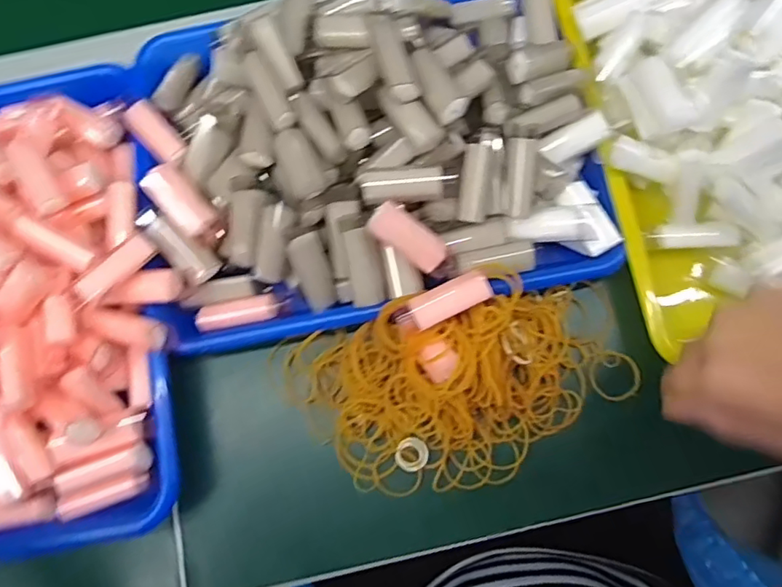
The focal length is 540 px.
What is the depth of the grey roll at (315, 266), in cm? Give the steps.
Endpoints: (300, 235), (325, 309)
Actual size: about 5.2 cm
Size in pixels = sqrt((325 - 300)^2 + (309 - 235)^2) = 78 px
Distance = focal length * actual size / size in pixels = 540 * 5.2 / 78 = 36.0 cm
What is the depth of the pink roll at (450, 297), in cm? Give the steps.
Endpoints: (396, 323), (487, 278)
Actual size: about 6.5 cm
Size in pixels = sqrt((487 - 396)^2 + (323 - 278)^2) = 102 px
Distance = focal length * actual size / size in pixels = 540 * 6.5 / 102 = 34.4 cm
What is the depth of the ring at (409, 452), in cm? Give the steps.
Endpoints: (411, 436), (411, 473)
Actual size: about 2.4 cm
Size in pixels = 473 - 436 = 37 px
Distance = focal length * actual size / size in pixels = 540 * 2.4 / 37 = 35.0 cm
